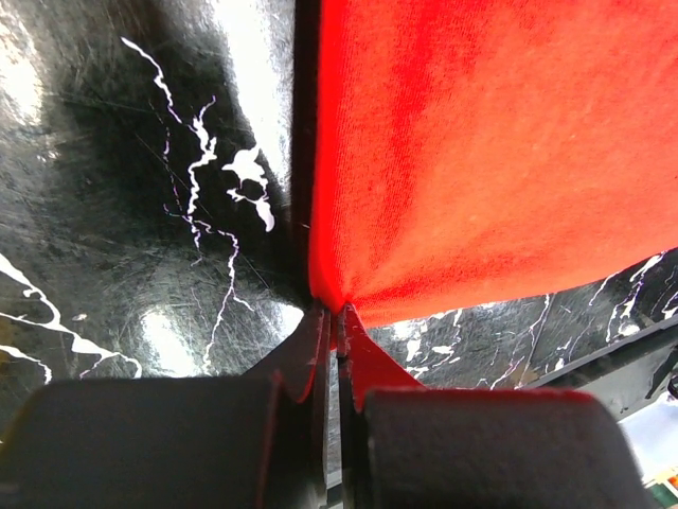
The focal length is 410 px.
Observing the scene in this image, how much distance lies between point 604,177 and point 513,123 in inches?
2.18

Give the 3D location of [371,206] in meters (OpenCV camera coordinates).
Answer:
(0.009, -0.016, 0.126)

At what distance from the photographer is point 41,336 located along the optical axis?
115 mm

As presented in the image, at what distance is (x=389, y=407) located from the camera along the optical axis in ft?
0.108

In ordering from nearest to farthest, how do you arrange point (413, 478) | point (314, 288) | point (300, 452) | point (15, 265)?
point (413, 478) < point (300, 452) < point (15, 265) < point (314, 288)

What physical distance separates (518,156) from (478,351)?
0.118 m

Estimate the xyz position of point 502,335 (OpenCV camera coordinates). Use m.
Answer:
(0.087, 0.041, 0.220)

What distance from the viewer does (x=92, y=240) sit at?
0.344 ft

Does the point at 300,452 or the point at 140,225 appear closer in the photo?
the point at 300,452

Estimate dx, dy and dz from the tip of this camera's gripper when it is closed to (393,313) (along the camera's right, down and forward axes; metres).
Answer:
(0.022, 0.002, 0.010)

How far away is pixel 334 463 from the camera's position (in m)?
0.094

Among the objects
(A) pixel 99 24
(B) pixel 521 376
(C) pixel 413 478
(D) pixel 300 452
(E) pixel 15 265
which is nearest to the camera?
(C) pixel 413 478

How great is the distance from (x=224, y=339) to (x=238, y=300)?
18 mm

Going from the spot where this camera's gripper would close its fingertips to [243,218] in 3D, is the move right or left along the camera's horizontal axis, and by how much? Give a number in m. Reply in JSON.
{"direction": "left", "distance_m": 0.026}

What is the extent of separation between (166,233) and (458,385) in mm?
184

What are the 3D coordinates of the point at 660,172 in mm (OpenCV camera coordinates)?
(129, -35, 165)

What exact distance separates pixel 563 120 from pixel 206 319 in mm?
134

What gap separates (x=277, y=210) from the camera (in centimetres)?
12.2

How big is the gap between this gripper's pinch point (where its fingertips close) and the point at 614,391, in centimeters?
32.4

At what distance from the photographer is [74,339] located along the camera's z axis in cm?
12.0

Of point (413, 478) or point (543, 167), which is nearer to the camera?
point (413, 478)

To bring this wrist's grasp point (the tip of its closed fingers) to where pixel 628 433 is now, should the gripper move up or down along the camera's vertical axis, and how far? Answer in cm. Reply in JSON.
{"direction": "down", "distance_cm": 17.4}

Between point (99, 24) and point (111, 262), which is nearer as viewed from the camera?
point (99, 24)

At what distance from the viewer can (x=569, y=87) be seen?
0.421ft

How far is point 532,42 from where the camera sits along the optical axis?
0.378 ft

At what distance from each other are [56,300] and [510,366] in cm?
23.0

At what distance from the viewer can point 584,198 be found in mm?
160
